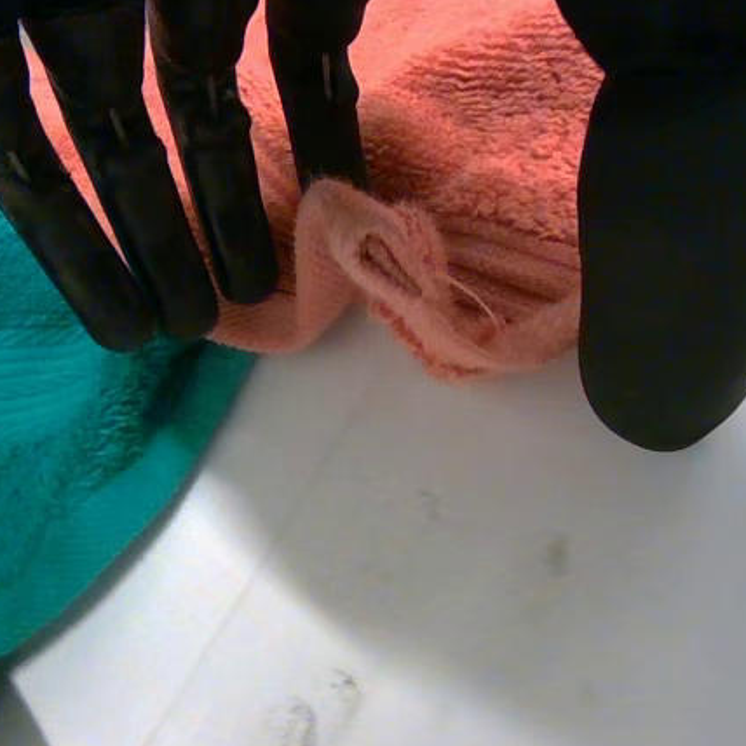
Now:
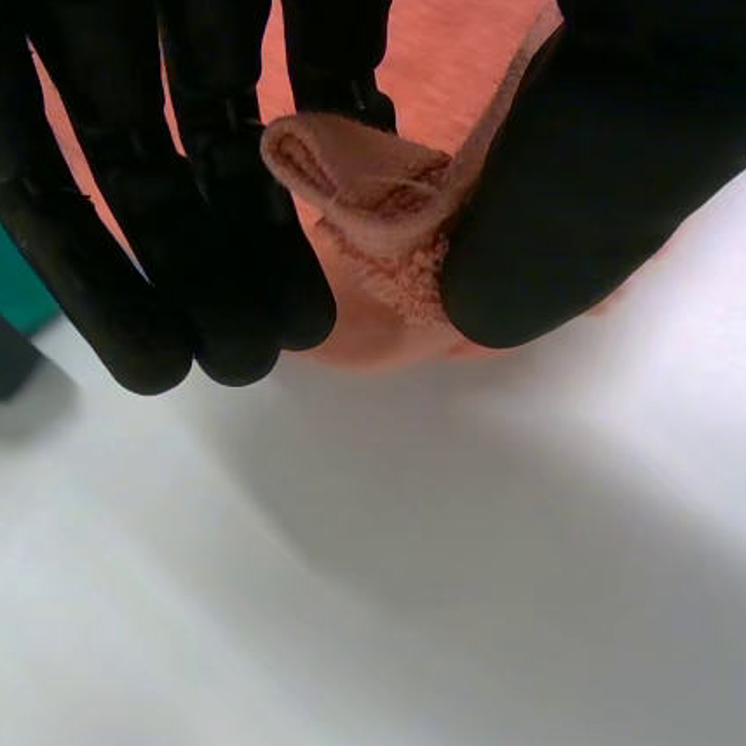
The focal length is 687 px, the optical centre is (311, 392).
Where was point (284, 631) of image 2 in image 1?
out of view
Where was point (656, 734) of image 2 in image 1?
out of view
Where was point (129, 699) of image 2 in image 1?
out of view
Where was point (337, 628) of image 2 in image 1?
out of view
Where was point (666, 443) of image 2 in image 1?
out of view
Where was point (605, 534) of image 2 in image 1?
out of view
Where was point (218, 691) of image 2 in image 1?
out of view
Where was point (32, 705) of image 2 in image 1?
out of view
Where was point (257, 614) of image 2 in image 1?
out of view
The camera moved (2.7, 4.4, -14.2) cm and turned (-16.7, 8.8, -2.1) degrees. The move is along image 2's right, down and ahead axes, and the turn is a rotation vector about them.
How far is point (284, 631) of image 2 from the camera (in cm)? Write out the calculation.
In image 1: out of view, so can't triangulate
Estimated depth ≈ 23.4 cm
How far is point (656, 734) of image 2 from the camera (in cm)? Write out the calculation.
In image 1: out of view, so can't triangulate
Estimated depth ≈ 19.2 cm
